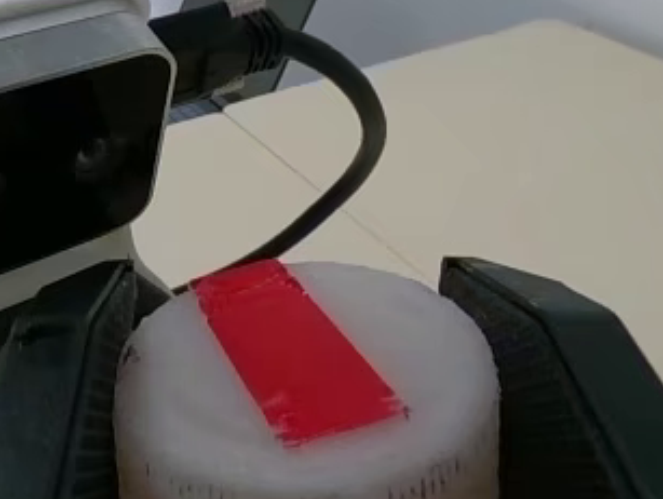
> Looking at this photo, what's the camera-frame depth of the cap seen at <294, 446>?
0.073 m
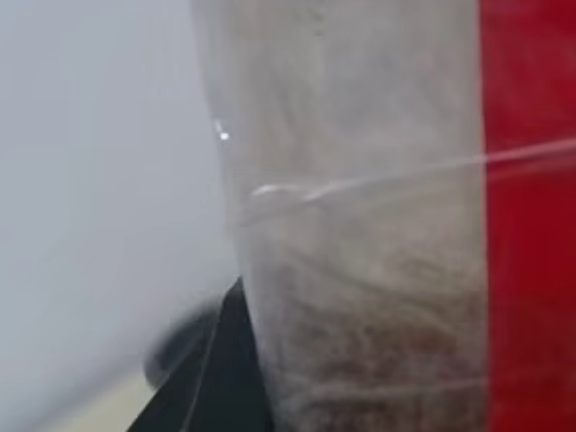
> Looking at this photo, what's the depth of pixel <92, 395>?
0.490 m
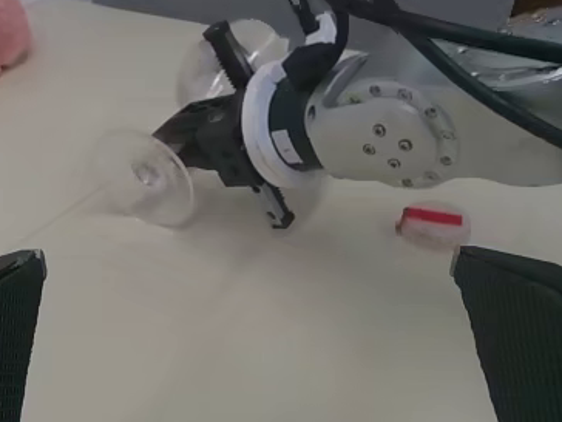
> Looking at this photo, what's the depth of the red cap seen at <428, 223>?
0.364 m
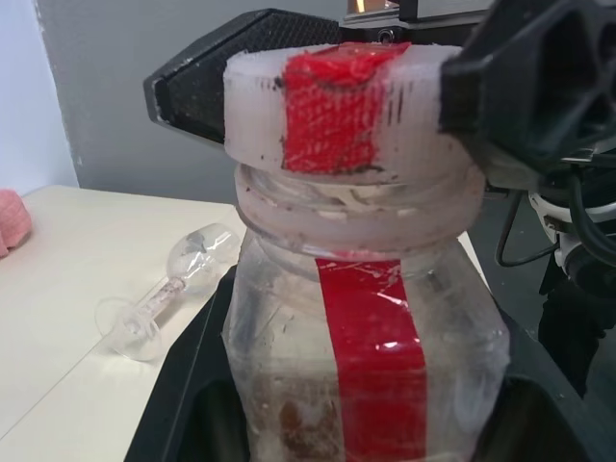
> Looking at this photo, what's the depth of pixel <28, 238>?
0.528 m
